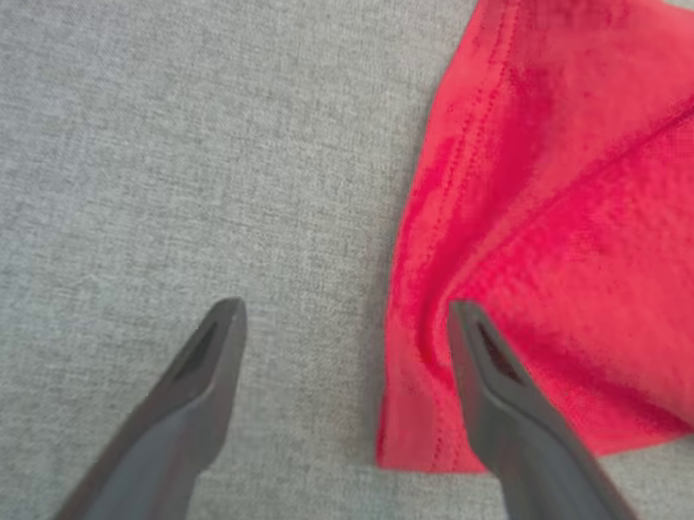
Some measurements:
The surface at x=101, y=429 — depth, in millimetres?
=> 110 millimetres
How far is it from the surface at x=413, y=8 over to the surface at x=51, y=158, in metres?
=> 0.12 metres
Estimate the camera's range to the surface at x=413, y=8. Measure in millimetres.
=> 174 millimetres
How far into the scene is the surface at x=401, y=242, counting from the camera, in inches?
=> 5 inches
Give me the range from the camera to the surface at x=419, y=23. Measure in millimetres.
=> 172 millimetres
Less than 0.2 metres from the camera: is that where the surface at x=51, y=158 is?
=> Yes
